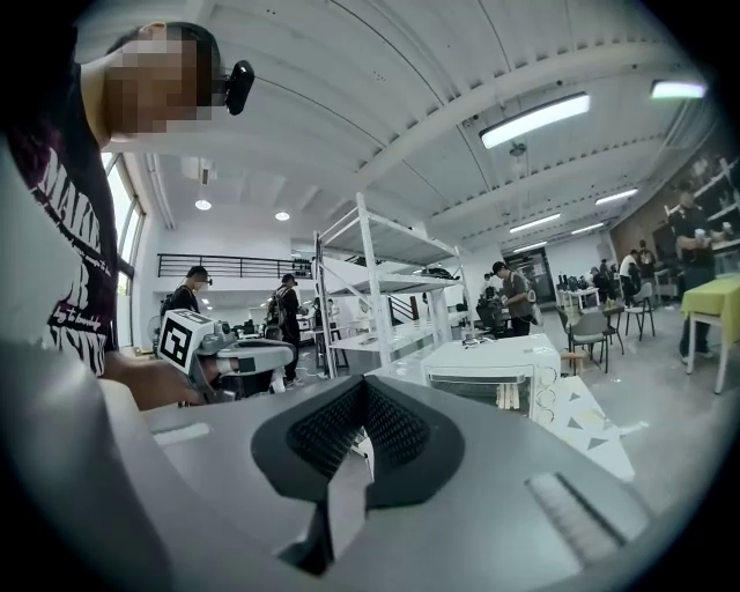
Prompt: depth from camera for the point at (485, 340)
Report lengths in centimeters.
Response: ~59.4 centimeters

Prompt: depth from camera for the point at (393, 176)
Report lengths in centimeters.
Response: ~205.4 centimeters

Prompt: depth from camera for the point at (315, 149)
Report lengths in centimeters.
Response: ~146.1 centimeters

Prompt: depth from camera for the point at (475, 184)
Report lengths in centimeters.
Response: ~228.1 centimeters

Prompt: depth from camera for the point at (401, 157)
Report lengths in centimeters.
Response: ~151.1 centimeters

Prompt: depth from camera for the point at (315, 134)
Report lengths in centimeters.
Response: ~128.5 centimeters

